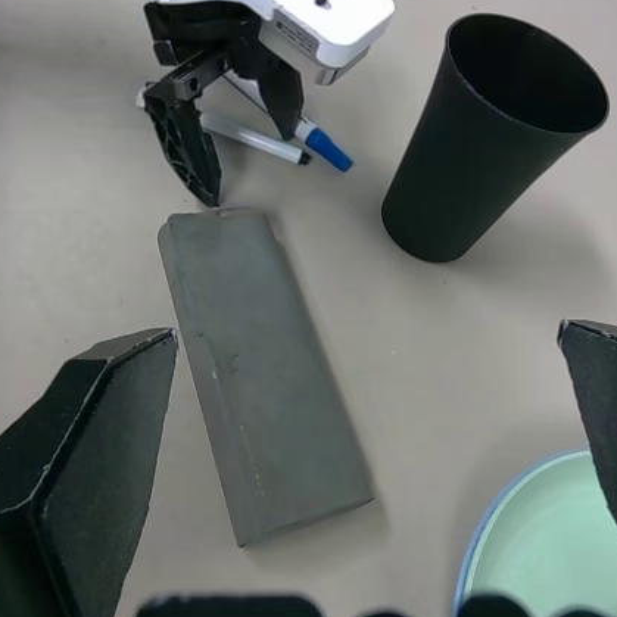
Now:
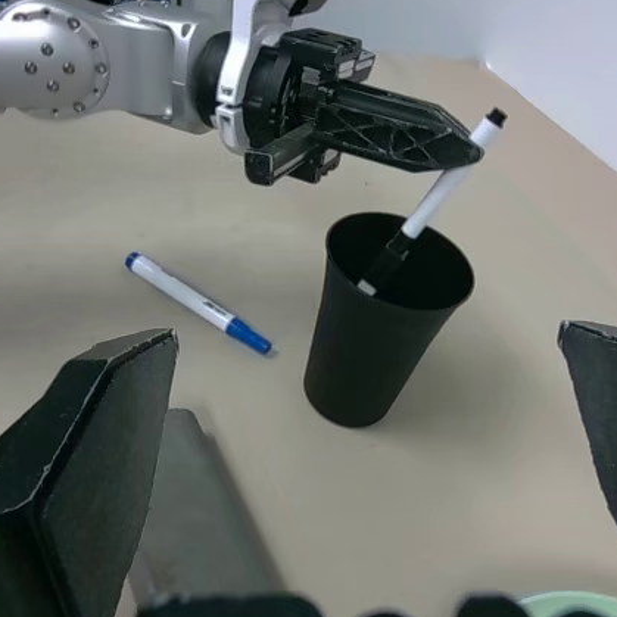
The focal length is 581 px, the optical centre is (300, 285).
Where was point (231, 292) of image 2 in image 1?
[317, 99]
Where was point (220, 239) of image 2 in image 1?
hidden
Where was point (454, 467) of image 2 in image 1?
[528, 317]
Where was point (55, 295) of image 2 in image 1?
[126, 75]
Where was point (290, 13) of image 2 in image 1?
out of view
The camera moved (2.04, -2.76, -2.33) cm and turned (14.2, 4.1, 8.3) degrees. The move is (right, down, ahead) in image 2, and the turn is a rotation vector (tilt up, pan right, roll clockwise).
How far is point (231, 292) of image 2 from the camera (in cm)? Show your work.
Match in image 1: (317, 99)
Lens distortion: small
With the camera's turn undone = (317, 99) rotated by (-14.2, -4.1, -8.3) degrees = (260, 251)
Disparity in y = 251 - 292 = -41 px
Pixels from centre = 251 - 285 = -34 px
Depth = (focal length * move down - pixels from centre * move ahead) / disparity = (581 * (-2.76) - (-34) * (-2.33)) / (-41) = (-1603.56 - 79.22) / (-41) = -1682.78 / (-41) = 41.0 cm
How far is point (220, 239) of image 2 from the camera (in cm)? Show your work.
Match in image 1: hidden, so can't triangulate
Depth ≈ 45.2 cm
